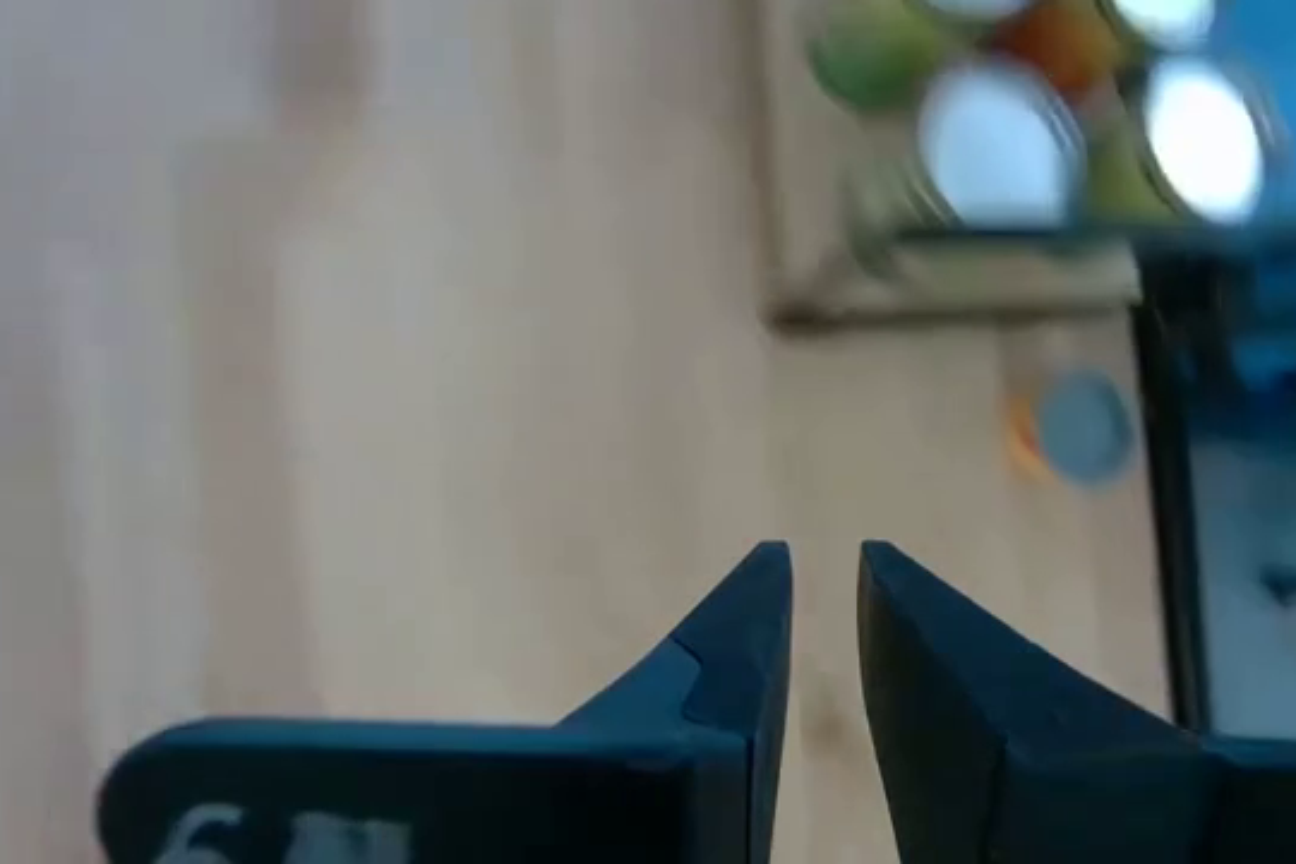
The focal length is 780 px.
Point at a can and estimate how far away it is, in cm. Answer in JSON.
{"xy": [1182, 159], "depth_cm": 32.2}
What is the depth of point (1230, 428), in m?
0.484
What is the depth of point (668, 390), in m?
0.414
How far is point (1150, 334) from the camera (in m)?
0.471
